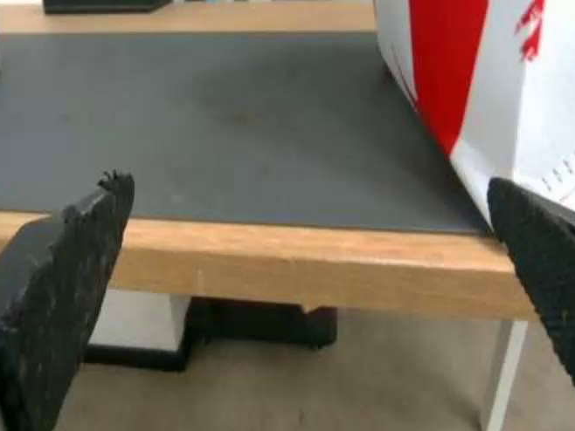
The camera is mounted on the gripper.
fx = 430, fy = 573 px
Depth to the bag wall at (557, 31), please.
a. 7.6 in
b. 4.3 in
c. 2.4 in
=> a. 7.6 in
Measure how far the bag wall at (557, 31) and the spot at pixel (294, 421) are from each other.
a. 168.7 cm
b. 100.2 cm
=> b. 100.2 cm
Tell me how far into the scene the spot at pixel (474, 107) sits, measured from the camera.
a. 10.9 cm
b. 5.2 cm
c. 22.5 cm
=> c. 22.5 cm
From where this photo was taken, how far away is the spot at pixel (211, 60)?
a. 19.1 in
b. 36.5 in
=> a. 19.1 in
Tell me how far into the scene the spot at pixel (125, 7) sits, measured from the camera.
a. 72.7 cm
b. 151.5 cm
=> a. 72.7 cm
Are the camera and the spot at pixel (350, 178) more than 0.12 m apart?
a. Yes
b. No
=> a. Yes
